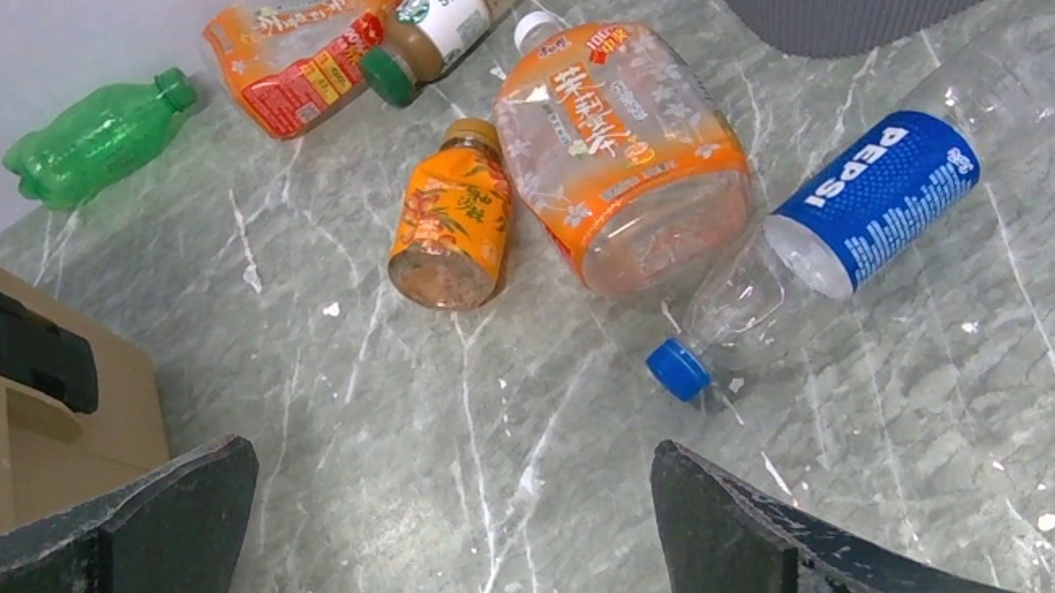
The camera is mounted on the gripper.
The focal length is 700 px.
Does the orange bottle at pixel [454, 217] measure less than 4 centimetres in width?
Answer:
no
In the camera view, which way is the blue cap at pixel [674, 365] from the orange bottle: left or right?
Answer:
right
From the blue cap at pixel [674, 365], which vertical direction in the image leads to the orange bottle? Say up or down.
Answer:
up
